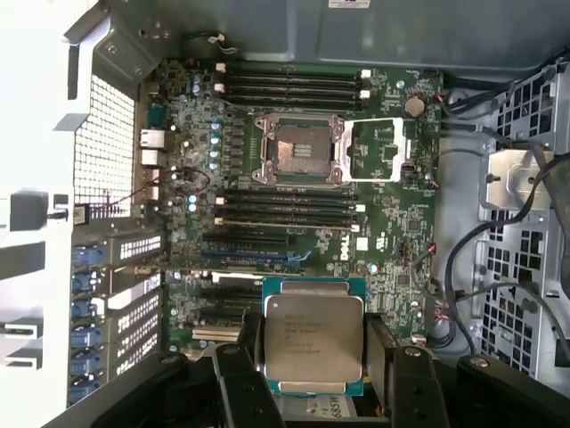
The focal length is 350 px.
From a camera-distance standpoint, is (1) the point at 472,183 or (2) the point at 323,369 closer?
(2) the point at 323,369

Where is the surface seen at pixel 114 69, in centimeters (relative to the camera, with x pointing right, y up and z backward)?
(-13.9, 12.1, -28.3)

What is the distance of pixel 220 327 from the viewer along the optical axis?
37.5 cm

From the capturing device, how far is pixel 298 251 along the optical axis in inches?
14.82

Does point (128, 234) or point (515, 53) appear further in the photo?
point (515, 53)

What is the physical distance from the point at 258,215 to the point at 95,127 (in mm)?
169

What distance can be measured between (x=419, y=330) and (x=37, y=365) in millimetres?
419

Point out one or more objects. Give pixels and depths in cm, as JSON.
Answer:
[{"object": "green circuit board", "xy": [393, 232], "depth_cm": 37.5}, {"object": "cpu", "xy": [313, 346], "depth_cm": 15.3}]

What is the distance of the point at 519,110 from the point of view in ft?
1.11

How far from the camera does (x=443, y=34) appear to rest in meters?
0.30

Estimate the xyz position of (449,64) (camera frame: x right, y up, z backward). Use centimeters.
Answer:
(16.8, 15.8, -35.8)

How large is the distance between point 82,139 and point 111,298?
0.12 m

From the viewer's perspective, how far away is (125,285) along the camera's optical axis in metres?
0.30

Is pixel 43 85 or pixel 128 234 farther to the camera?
pixel 43 85

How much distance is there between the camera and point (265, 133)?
368mm

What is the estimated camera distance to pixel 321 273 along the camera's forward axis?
377 mm

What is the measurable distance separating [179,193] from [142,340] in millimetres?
149

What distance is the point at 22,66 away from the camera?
39.8cm
